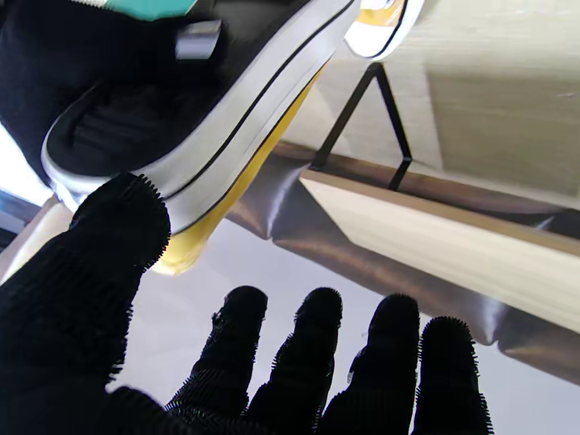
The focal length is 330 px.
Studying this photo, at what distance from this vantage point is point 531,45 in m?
0.293

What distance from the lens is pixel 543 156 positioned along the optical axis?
0.392 metres

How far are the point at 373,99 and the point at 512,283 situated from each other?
282 mm

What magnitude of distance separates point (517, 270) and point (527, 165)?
0.602ft

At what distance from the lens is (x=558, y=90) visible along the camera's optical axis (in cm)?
31.5

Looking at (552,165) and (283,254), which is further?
(283,254)

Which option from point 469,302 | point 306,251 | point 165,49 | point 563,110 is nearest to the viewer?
point 165,49

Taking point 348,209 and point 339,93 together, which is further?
point 339,93

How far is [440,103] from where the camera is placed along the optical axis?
407mm

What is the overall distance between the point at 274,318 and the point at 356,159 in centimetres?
33.0

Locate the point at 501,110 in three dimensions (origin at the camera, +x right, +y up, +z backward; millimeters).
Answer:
(223, 112, -368)

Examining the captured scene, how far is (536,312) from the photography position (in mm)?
360

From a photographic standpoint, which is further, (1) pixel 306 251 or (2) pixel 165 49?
(1) pixel 306 251

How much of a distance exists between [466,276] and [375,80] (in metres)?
0.262

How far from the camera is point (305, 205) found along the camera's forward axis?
0.635m

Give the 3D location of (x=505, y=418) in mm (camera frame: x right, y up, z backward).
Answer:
(238, -222, -368)

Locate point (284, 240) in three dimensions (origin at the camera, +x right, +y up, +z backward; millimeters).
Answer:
(-12, -43, -619)

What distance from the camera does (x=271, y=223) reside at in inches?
25.48

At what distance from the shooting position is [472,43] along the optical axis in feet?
1.051

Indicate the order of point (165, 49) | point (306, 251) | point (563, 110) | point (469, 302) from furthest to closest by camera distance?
point (306, 251) > point (469, 302) > point (563, 110) > point (165, 49)

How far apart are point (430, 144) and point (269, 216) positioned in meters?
0.312

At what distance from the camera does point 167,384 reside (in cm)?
57.4

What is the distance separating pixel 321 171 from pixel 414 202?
0.113m
